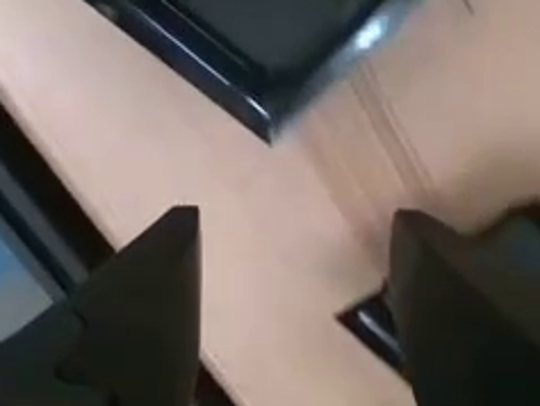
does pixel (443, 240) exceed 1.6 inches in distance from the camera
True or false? True
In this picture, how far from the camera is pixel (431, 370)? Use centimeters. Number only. 10.1
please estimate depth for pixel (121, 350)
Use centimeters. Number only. 6.6
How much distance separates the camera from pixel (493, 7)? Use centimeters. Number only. 15.8
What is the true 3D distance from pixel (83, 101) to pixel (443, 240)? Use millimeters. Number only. 123
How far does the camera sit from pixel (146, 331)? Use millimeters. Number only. 71
